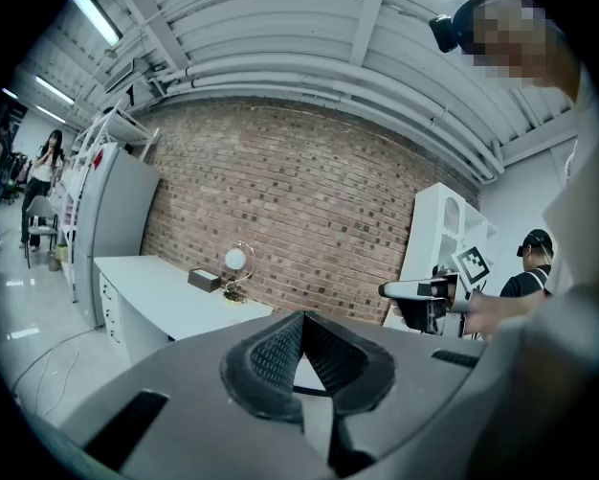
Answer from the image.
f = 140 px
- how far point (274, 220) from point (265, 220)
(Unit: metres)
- About 0.064 m apart.
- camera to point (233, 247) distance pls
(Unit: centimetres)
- Maybe 103.2 cm.
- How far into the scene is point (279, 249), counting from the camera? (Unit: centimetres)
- Around 102.5 cm.
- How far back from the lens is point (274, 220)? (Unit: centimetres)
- It's 103.5 cm away.
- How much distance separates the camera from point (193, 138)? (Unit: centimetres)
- 108.2 cm.
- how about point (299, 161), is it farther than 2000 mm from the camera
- no
